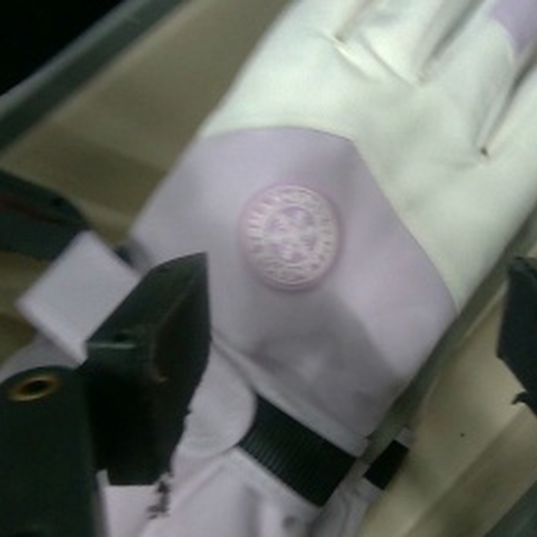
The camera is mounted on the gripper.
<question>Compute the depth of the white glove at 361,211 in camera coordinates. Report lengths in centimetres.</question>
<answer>14.2 centimetres</answer>
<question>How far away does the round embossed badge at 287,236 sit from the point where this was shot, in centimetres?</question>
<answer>13.5 centimetres</answer>
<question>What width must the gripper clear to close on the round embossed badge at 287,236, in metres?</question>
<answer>0.027 metres</answer>
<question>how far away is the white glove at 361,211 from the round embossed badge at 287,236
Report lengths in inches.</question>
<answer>0.9 inches</answer>
